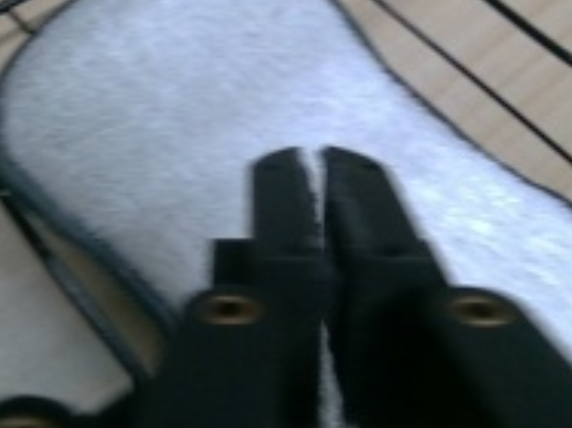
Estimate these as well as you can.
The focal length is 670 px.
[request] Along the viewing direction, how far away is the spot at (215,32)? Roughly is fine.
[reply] Approx. 16 cm.
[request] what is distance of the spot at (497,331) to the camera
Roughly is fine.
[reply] Approx. 7 cm.
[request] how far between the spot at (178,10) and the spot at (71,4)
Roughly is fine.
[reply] Approx. 3 cm.
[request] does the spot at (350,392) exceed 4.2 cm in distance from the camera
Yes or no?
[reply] Yes.
